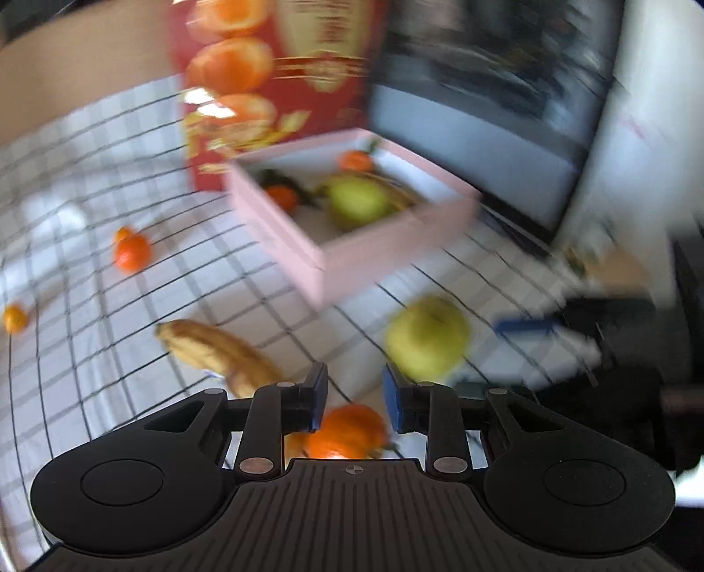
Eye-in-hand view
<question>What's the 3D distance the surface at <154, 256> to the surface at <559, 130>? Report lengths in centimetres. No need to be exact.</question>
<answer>46</answer>
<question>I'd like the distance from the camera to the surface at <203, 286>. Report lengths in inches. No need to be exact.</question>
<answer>11</answer>
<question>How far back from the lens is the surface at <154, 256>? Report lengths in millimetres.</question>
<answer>307</answer>
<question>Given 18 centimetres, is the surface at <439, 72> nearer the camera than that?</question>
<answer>No.</answer>
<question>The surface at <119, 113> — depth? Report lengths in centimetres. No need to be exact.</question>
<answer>29</answer>
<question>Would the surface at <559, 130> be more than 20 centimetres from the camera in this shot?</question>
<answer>Yes.</answer>
